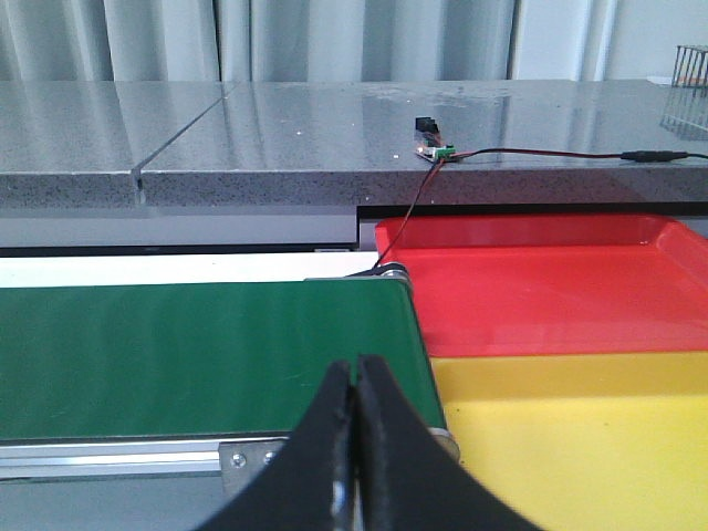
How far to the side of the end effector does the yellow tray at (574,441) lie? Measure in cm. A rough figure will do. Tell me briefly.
About 14 cm right, I think.
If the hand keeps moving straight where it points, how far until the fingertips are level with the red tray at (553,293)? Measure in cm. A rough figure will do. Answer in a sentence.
I'd say 36 cm.
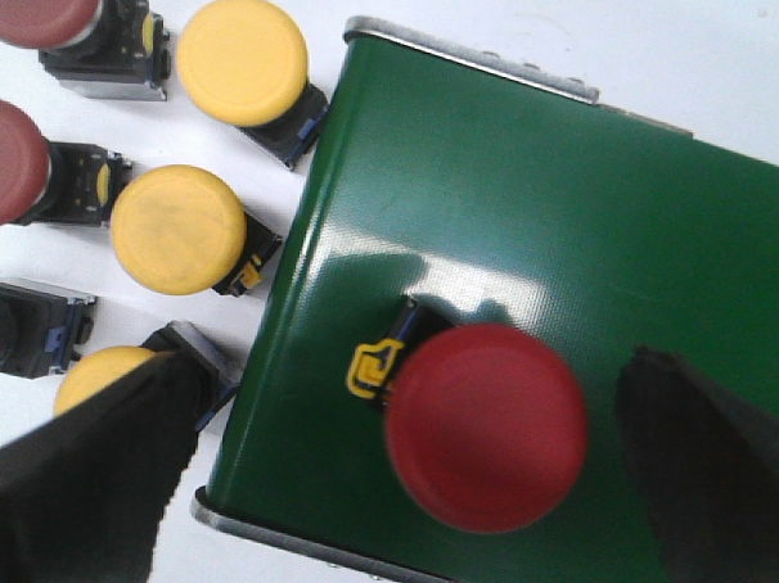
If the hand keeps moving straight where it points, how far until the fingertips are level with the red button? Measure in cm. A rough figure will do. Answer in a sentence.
I'd say 2 cm.
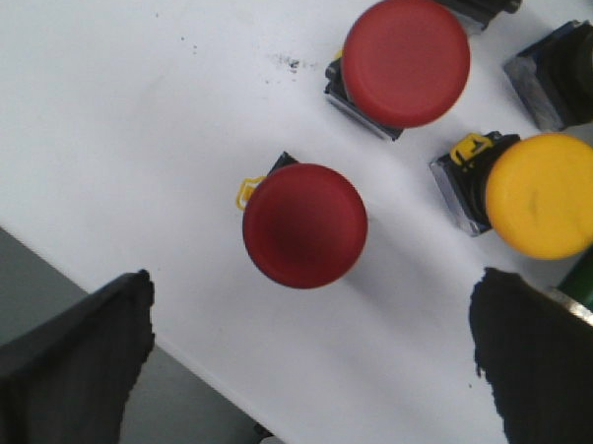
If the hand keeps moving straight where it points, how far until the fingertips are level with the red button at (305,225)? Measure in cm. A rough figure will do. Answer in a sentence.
I'd say 4 cm.
